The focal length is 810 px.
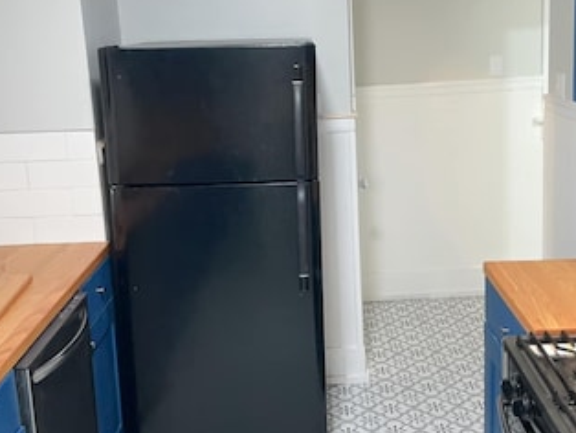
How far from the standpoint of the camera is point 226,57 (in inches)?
106

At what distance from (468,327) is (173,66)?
230 cm

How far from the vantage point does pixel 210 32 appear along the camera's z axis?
336cm

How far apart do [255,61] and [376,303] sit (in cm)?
230

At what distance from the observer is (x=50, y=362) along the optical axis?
2.26 m

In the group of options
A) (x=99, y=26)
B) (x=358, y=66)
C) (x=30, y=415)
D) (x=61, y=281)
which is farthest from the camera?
(x=358, y=66)

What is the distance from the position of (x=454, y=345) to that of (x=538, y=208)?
41.0 inches

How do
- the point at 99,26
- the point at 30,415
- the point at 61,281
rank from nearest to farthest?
1. the point at 30,415
2. the point at 61,281
3. the point at 99,26

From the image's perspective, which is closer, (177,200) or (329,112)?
(177,200)

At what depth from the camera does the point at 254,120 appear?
2.74m

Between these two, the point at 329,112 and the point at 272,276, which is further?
the point at 329,112

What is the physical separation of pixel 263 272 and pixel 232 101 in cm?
60

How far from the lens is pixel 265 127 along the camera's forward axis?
274cm

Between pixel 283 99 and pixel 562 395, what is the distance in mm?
1472

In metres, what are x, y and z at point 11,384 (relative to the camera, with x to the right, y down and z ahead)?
(-0.68, 0.41, 2.06)

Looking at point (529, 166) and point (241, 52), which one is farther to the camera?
point (529, 166)

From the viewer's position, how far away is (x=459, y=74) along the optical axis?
4.34 m

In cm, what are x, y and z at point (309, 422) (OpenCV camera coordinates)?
(8, 75, 301)

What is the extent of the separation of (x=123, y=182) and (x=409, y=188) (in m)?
2.11

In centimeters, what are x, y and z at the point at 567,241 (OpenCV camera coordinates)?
(115, 10, 328)

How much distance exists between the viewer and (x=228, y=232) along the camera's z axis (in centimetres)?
282

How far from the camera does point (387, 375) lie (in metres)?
3.76

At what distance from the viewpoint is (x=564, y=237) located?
3.33 meters
